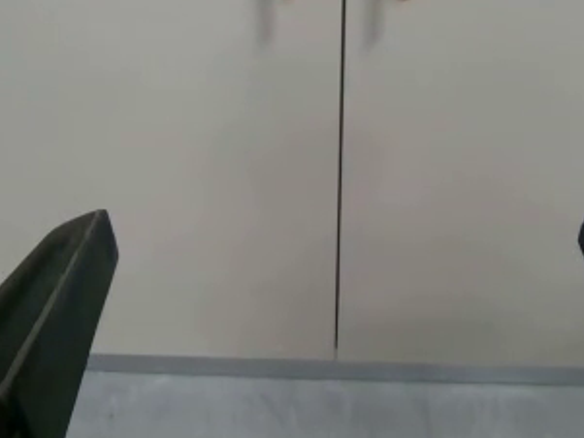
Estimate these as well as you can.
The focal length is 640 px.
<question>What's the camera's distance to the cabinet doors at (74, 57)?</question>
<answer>49.8 cm</answer>
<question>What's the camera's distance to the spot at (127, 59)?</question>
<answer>49.5 cm</answer>
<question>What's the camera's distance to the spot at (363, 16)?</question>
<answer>45.9 cm</answer>
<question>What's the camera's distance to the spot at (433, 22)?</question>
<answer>45.9 cm</answer>
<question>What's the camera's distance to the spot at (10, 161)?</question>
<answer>56.9 cm</answer>
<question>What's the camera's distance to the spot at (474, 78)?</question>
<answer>48.5 cm</answer>
